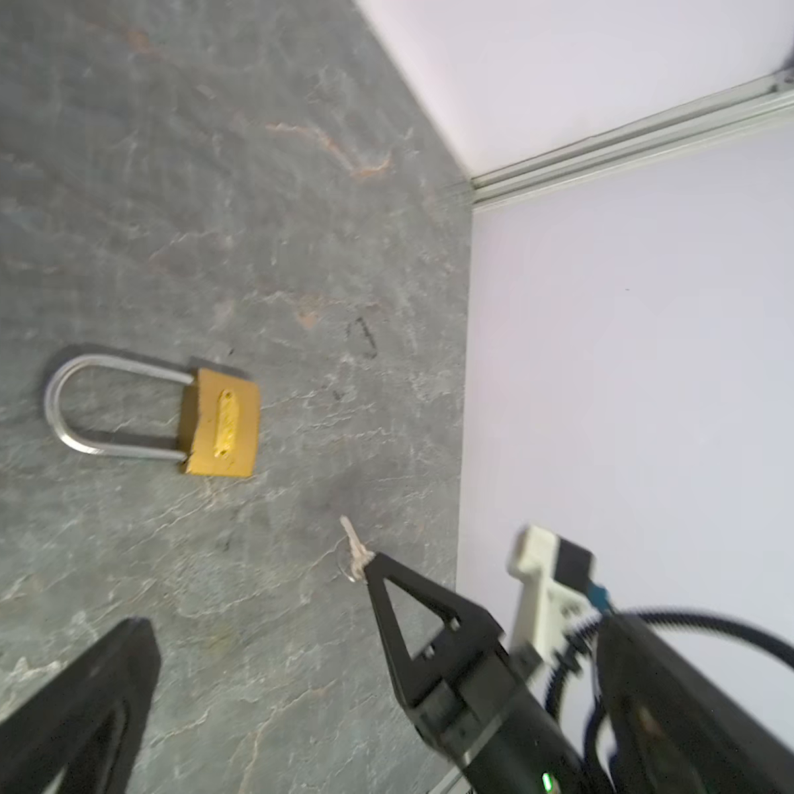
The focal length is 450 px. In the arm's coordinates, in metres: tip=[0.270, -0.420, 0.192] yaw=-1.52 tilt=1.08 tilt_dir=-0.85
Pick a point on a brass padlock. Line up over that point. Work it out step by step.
Brass padlock: pixel (217, 444)
Where the gripper would land: (20, 546)
Offset right in the picture ≈ 0.086 m
Offset up in the picture ≈ 0.041 m
Picture right, in the arm's axes = (cos(yaw), sin(yaw)) = (cos(-1.52), sin(-1.52)) = (0.051, -0.999)
Picture up, in the arm's axes = (-sin(yaw), cos(yaw)) = (0.999, 0.051)
Move = offset right · picture right + offset up · picture up = 0.086 · (0.051, -0.999) + 0.041 · (0.999, 0.051) = (0.045, -0.084) m
Goal = tip + move = (0.270, -0.420) + (0.045, -0.084) = (0.315, -0.504) m
Distance to move = √(0.045² + (-0.084)²) = 0.095 m
Lined up to begin with (within 0.02 m)? 0.095 ≥ 0.02, so no
